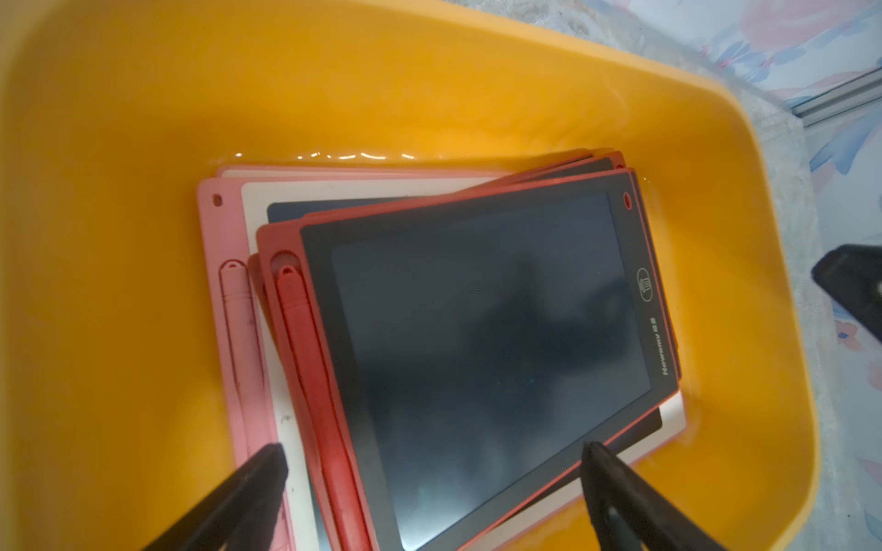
<question>Does the red tablet near column 476, row 347 lie closer than 8 cm to the tips of the claw? (Y/N)</question>
<answer>Y</answer>
<question>Compute the lateral displacement of the red stylus near column 338, row 475 from the center of the fingertips. Measure in cm. Use a full sentence.</question>
<answer>With respect to the gripper tips, the lateral displacement of the red stylus near column 338, row 475 is 3.7 cm left.</answer>
<question>Looking at the wrist camera feed, what's the up/down separation between the red stylus near column 338, row 475 and the gripper's pointing line? Measure in cm. Use a full sentence.</question>
<answer>Relative to where the jaws point in the wrist view, the red stylus near column 338, row 475 is 2.8 cm down.</answer>
